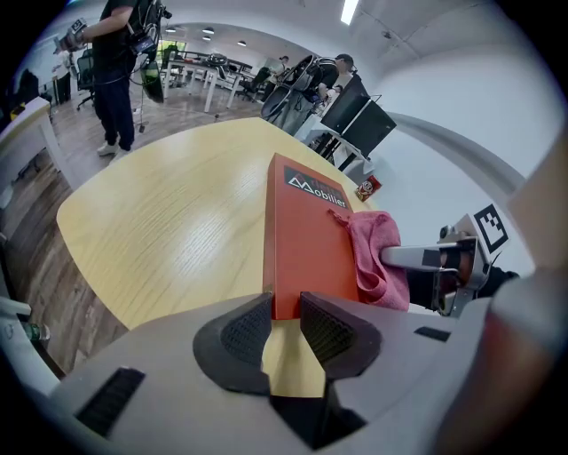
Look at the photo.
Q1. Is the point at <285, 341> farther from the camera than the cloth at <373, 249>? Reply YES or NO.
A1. NO

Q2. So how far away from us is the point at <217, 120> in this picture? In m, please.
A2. 1.676 metres

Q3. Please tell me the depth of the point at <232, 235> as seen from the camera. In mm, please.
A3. 152 millimetres

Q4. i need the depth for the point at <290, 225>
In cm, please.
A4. 14.0 centimetres

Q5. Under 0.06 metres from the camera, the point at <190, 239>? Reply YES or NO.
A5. NO

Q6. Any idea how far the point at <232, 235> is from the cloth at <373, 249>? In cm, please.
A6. 18.5 centimetres

